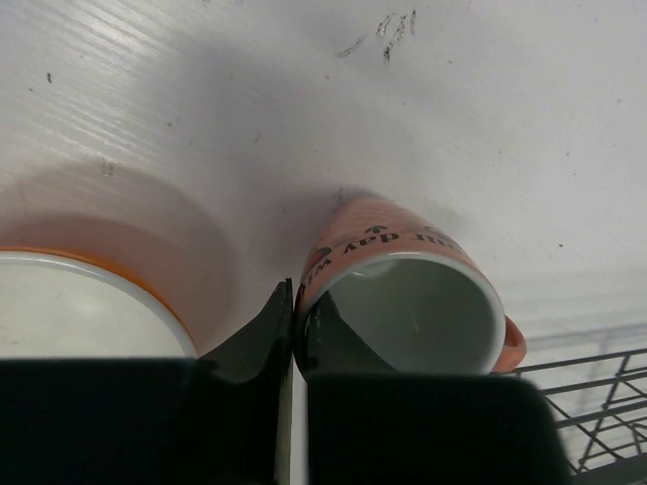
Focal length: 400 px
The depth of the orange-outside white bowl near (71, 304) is 17.4 cm.
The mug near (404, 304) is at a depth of 17.3 cm.
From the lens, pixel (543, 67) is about 21.4 cm away.
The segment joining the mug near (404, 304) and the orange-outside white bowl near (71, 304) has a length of 14.7 cm.
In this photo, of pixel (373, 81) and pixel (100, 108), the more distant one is pixel (373, 81).
